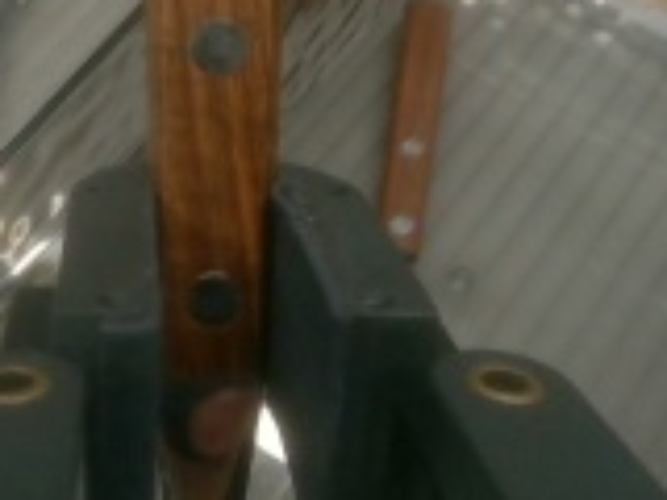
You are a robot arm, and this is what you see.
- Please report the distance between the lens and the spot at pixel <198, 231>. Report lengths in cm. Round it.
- Roughly 8 centimeters.
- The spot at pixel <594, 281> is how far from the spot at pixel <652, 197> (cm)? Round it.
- Roughly 4 centimeters.
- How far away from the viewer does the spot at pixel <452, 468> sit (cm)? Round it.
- Roughly 7 centimeters.
